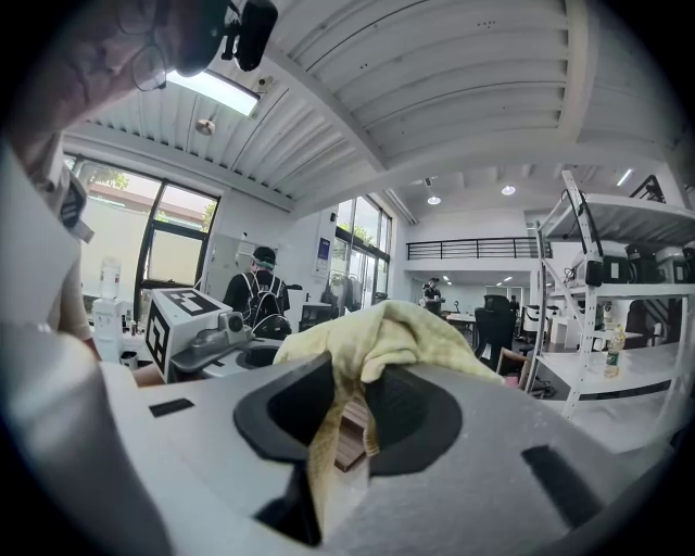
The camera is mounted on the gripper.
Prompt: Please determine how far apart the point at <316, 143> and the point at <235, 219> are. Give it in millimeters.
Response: 1657 mm

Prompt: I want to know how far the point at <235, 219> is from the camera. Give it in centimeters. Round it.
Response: 216 cm

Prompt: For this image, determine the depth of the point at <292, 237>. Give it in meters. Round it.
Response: 2.99 m

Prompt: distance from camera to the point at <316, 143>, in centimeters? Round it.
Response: 152 cm

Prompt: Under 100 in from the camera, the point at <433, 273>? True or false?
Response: false

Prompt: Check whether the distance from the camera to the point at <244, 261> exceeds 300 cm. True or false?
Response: false

